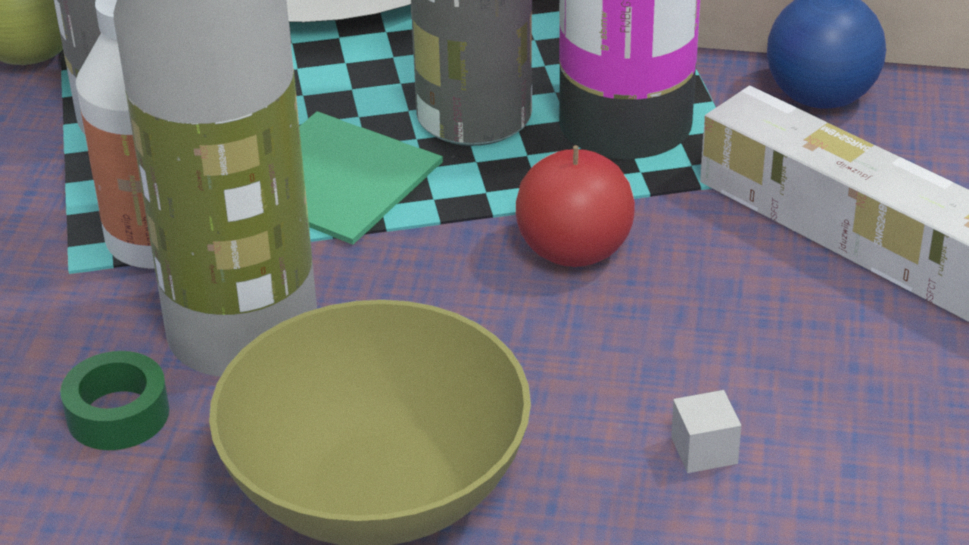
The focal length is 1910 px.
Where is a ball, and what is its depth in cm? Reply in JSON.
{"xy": [826, 51], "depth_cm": 105.2}
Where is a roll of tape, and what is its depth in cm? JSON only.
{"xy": [120, 419], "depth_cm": 88.2}
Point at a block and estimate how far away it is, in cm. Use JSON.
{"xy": [705, 431], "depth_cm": 86.0}
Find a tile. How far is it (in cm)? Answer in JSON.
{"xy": [356, 175], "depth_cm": 104.7}
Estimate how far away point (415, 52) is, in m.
1.06
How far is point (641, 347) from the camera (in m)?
0.94
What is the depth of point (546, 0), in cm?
119.2
